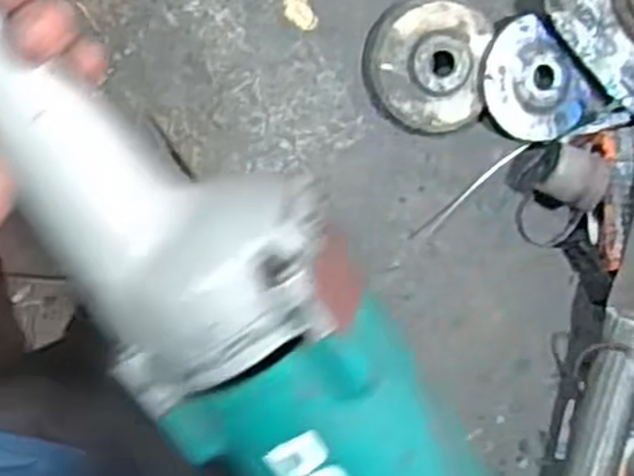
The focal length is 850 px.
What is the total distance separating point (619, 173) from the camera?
53.7cm

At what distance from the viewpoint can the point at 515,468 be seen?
584 mm

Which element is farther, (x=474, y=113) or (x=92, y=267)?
(x=474, y=113)

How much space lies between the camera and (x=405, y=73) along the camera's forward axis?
509 millimetres

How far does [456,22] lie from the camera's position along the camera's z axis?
509mm

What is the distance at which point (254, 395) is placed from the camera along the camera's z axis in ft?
0.962

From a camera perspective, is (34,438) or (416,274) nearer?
(34,438)

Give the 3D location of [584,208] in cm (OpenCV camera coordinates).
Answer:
(16.0, -1.9, 53.1)

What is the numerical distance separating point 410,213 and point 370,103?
74 mm

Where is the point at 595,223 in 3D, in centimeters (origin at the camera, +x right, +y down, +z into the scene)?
(17.0, -1.0, 54.4)

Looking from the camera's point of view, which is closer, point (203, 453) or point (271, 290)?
point (271, 290)

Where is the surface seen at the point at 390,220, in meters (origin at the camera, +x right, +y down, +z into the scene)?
(0.045, -0.011, 0.537)

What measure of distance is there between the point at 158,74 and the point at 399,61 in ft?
0.471

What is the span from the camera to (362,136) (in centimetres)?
52.4

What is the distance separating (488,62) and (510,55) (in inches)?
0.52

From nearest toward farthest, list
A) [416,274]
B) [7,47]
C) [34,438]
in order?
[7,47]
[34,438]
[416,274]

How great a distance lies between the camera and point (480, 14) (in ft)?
1.685

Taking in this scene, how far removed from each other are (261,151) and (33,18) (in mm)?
262

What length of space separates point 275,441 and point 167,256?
0.077 metres

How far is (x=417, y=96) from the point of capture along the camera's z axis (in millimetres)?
514

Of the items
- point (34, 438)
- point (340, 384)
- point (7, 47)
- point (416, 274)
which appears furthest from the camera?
point (416, 274)

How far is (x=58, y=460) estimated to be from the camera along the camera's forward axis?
477mm

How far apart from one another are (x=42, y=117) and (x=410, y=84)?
0.288 m
